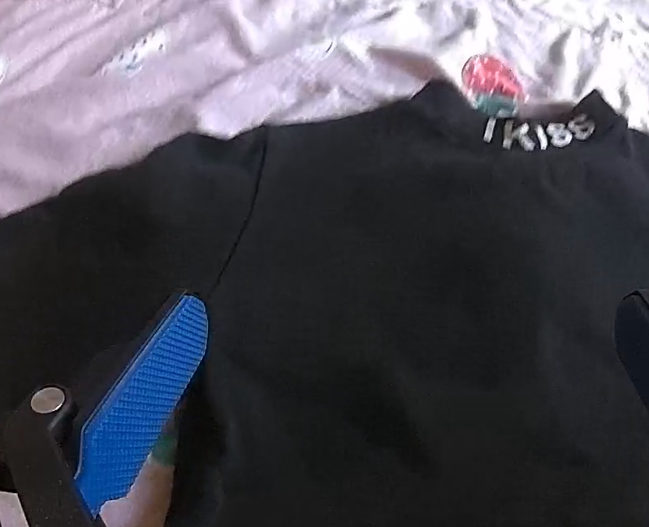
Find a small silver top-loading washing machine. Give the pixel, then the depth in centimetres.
No small silver top-loading washing machine in this image.

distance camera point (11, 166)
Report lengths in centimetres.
29.0 centimeters.

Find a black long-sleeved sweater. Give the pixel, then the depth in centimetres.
(449, 292), 25.1 centimeters

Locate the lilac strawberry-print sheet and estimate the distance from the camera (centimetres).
(244, 23), 37.5 centimeters

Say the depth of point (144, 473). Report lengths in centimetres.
21.5 centimeters.

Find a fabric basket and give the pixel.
Can't see any fabric basket.

